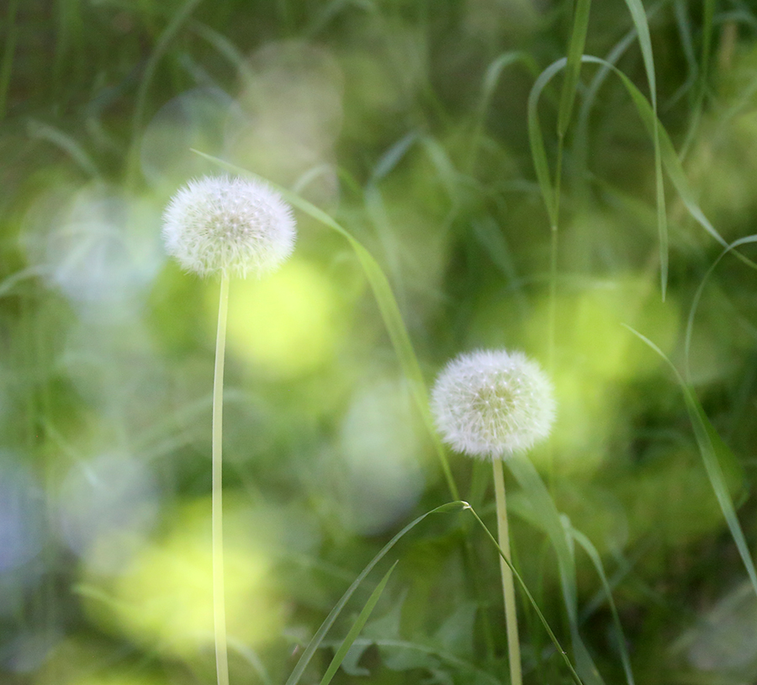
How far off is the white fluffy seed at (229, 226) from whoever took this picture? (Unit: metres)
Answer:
About 0.267 metres
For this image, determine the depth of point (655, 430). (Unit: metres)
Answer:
About 0.348 metres
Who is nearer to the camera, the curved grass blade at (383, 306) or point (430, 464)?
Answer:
The curved grass blade at (383, 306)
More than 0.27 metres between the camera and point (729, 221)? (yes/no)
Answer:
Yes
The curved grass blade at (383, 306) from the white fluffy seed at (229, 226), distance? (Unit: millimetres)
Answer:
About 57 millimetres
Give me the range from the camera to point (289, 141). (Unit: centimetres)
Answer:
About 37.1 centimetres
